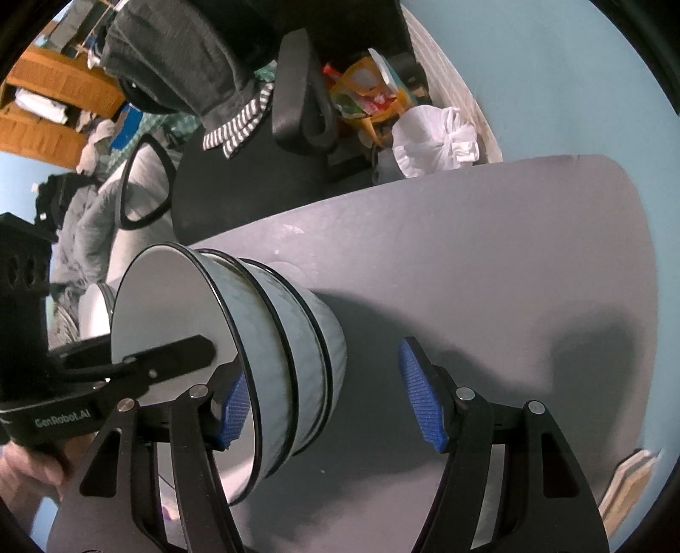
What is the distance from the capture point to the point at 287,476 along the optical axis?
0.18 metres

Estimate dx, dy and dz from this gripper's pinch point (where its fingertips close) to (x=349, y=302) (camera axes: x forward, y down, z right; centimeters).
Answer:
(3.8, -1.9, 1.0)

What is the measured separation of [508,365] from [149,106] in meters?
0.86

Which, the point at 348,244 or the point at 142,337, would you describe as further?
the point at 348,244

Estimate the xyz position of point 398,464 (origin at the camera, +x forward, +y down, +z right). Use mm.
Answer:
(145, 133, 47)

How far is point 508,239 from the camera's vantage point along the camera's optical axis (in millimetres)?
129

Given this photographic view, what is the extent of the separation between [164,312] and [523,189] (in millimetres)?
231

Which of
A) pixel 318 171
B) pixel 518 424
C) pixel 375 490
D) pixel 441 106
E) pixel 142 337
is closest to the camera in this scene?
pixel 518 424

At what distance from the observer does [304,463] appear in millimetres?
173

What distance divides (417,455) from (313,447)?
7.9 cm

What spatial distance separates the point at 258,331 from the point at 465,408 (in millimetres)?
71

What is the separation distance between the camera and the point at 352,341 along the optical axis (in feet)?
0.54

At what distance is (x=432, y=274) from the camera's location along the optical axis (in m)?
0.15

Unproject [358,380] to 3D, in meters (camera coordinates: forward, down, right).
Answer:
(0.161, 0.069, 0.018)

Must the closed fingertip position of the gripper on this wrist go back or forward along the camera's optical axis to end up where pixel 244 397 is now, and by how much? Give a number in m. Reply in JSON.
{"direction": "back", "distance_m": 0.044}

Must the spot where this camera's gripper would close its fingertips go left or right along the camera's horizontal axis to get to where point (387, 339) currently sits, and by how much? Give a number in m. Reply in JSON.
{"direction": "right", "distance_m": 0.034}

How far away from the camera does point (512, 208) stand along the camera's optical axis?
0.422 feet

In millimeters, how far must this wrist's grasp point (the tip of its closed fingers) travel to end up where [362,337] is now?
38

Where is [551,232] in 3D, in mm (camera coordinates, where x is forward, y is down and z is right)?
(117, -27, 135)

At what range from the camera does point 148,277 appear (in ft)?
0.37

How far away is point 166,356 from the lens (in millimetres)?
116

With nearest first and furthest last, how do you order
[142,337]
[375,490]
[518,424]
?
[518,424]
[142,337]
[375,490]

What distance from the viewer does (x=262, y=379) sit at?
7.1cm

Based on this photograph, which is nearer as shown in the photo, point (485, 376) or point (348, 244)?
point (485, 376)

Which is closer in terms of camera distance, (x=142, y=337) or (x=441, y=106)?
(x=142, y=337)

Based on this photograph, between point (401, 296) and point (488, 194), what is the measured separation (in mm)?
85

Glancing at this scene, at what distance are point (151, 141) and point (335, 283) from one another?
752mm
